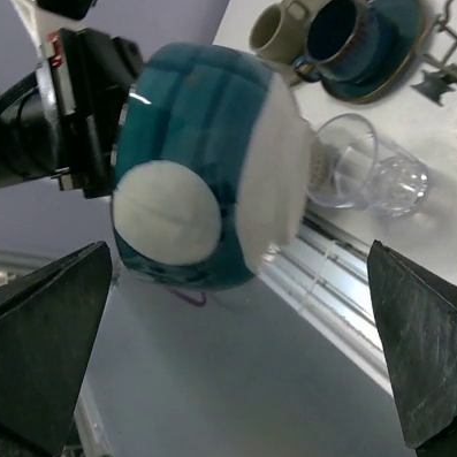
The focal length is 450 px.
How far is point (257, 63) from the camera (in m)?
0.183
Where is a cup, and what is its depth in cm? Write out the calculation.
Location: (350, 37)
Opposite edges: (328, 79), (367, 3)
Size in pixels = sqrt((367 - 328)^2 + (79 - 3)^2) = 85 px
Actual size ≈ 8.2 cm
Distance = focal length * actual size / size in pixels = 450 * 8.2 / 85 = 43.4 cm
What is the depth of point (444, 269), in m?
0.385
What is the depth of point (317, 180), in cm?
49.7
